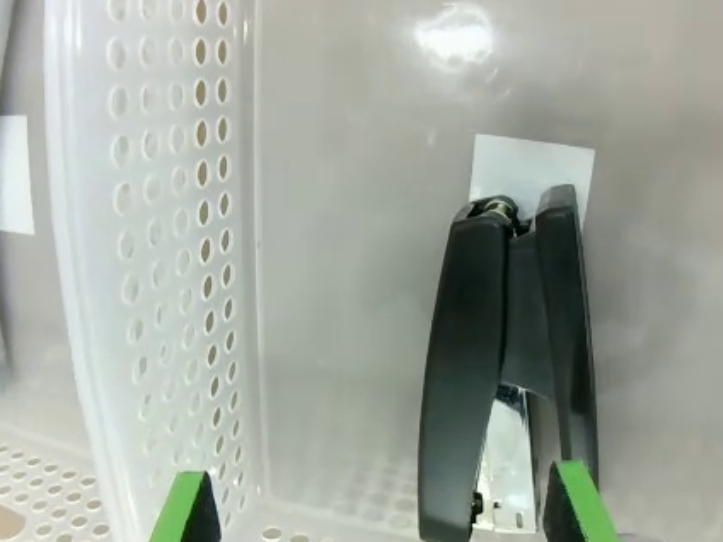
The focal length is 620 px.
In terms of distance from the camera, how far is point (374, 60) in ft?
0.59

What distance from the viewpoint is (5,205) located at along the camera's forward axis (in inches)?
9.23

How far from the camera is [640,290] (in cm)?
17.6

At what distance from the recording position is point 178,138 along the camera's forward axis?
162 mm

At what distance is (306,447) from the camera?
0.23 m

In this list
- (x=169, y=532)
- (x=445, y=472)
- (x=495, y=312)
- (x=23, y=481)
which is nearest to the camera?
(x=169, y=532)

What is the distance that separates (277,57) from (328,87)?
0.02 meters

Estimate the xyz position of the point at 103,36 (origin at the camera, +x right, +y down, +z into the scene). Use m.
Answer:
(-0.060, -0.055, 0.128)

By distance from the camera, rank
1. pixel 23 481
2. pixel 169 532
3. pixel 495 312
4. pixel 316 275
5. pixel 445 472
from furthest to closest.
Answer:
pixel 23 481 > pixel 316 275 > pixel 445 472 > pixel 495 312 > pixel 169 532

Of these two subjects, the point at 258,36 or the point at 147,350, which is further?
the point at 258,36

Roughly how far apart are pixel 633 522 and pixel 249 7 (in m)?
0.22

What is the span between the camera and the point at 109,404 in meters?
0.15

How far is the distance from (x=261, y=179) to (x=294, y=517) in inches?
5.15

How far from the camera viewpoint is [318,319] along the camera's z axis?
21.0cm

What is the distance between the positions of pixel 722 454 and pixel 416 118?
0.15 meters

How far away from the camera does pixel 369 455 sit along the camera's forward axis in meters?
0.22

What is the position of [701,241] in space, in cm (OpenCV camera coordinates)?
(10.1, -1.0, 16.6)

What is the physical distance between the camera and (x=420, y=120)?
0.18 m

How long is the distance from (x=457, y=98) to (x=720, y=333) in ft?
0.36

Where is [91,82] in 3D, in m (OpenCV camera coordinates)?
(-0.062, -0.044, 0.128)

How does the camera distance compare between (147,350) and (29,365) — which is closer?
(147,350)

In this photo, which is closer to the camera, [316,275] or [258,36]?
[258,36]

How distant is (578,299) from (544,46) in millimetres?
72
